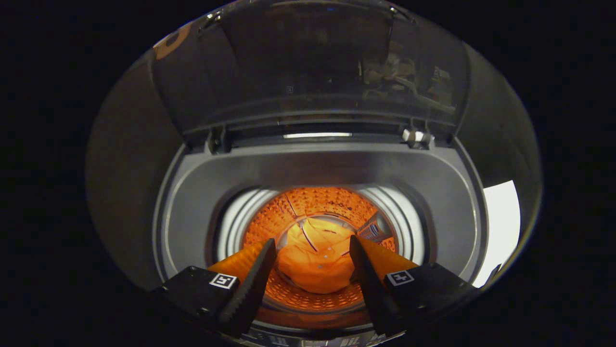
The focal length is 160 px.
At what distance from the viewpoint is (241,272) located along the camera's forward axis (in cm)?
8.0

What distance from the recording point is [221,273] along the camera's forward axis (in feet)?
0.23
